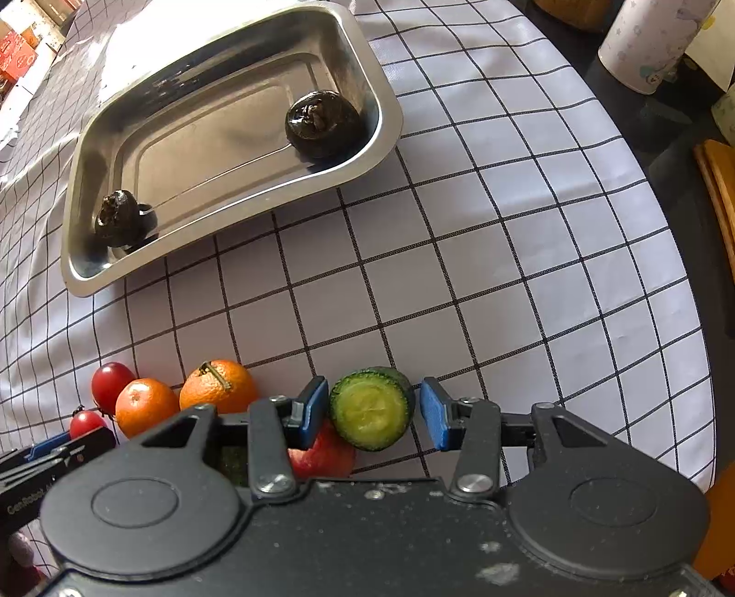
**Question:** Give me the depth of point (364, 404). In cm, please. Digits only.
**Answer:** 13.8

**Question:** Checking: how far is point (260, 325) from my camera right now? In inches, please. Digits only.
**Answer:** 7.2

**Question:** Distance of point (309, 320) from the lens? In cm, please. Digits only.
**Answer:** 18.2

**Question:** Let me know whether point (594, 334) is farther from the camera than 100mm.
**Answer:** Yep

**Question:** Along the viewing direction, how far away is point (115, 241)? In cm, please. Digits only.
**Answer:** 18.6

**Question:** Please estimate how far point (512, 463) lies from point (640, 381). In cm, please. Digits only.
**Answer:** 9.7

